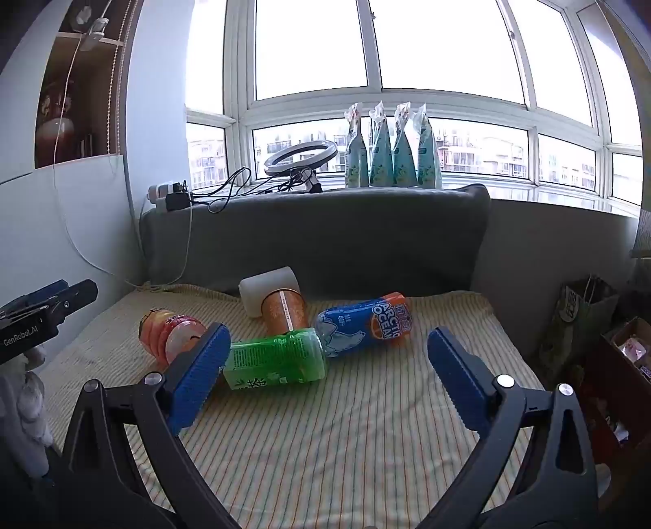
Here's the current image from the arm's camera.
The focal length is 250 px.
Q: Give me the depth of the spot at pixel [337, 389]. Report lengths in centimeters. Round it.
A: 27cm
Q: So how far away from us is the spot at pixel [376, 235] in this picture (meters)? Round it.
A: 0.46m
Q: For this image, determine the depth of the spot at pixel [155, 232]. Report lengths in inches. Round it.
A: 22in
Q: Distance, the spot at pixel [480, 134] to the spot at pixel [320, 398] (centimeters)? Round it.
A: 135cm
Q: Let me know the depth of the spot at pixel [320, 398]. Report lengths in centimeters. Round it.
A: 26cm
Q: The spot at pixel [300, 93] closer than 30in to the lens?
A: no
